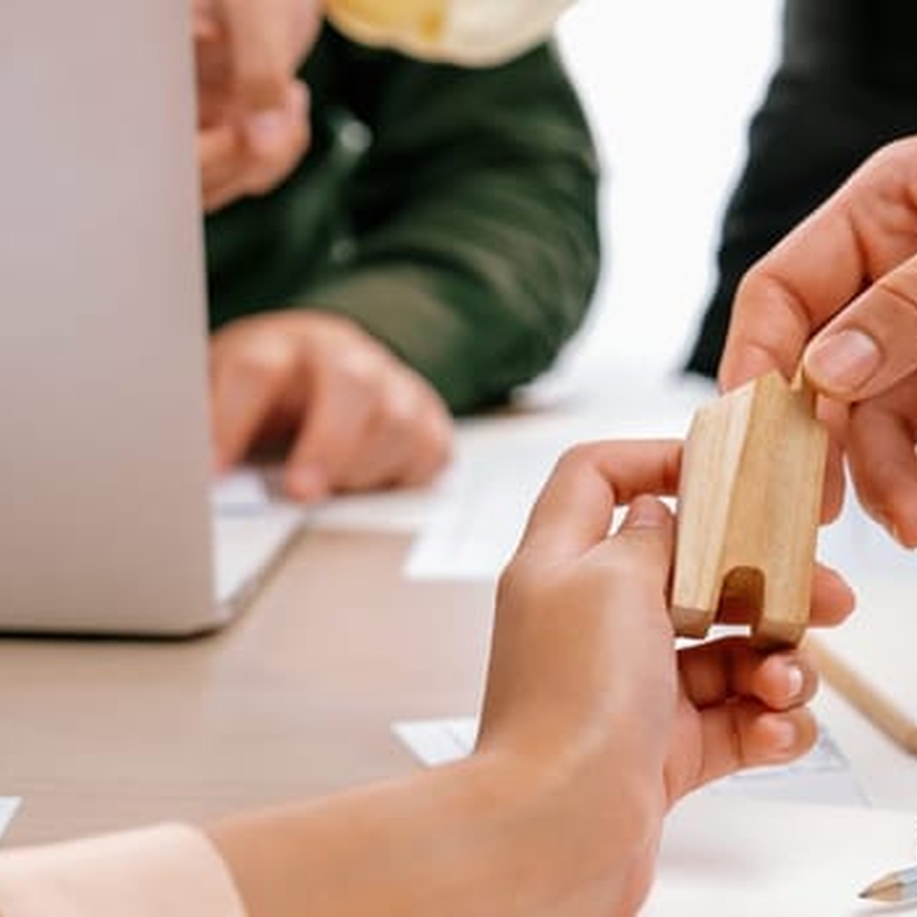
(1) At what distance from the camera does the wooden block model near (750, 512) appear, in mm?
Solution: About 1065 mm from the camera.
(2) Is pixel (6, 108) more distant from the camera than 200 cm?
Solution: no
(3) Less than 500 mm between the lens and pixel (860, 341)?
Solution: no
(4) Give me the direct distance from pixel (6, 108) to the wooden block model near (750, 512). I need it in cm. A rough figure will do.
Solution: Just about 33 cm.
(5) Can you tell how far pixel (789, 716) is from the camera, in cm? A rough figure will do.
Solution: 108 cm.
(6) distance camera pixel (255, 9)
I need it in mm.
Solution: The camera is 1368 mm from pixel (255, 9).
